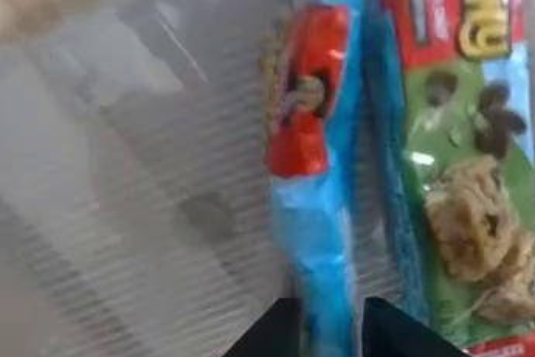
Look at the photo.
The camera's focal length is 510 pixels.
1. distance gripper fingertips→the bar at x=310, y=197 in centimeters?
around 3.0 cm
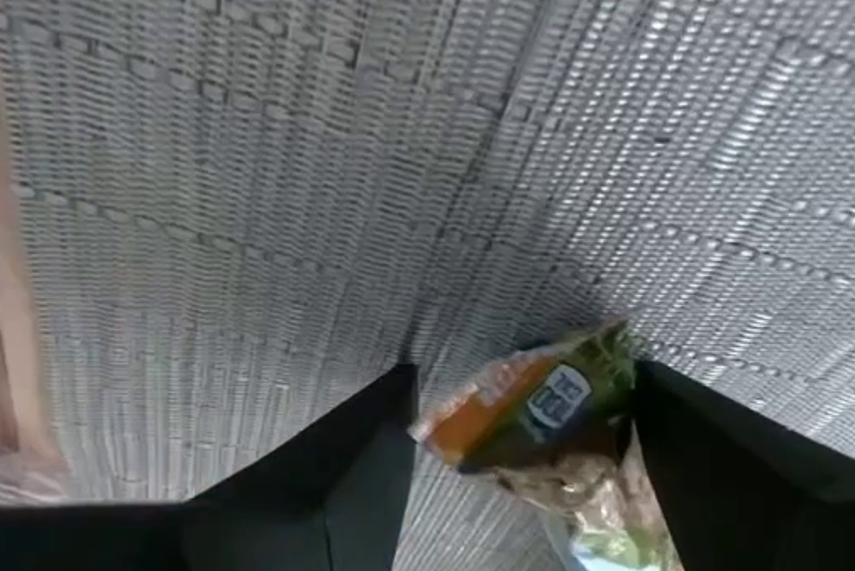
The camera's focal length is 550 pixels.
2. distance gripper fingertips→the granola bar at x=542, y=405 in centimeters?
around 1.6 cm
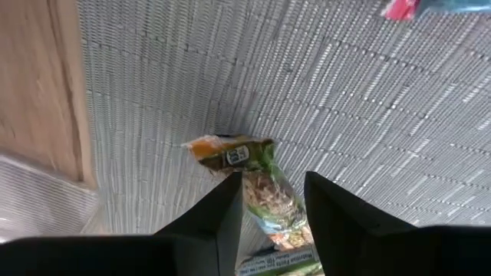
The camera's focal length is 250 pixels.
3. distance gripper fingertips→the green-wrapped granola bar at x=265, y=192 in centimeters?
around 2.1 cm
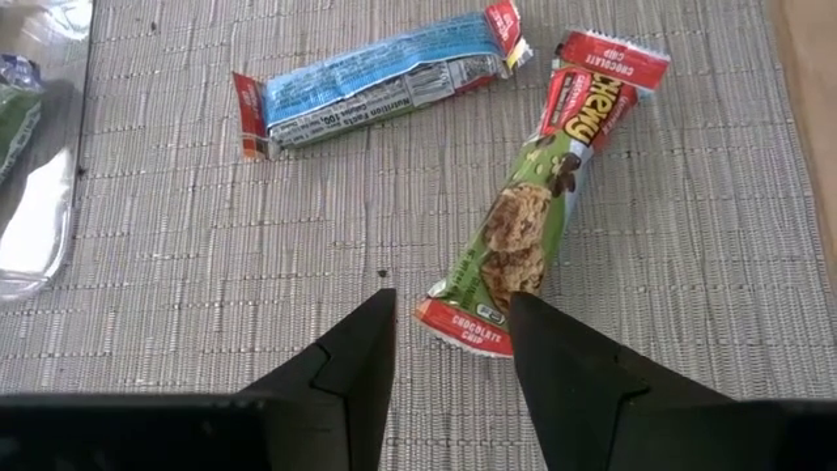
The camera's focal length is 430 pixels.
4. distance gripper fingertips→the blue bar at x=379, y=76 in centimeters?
around 11.4 cm
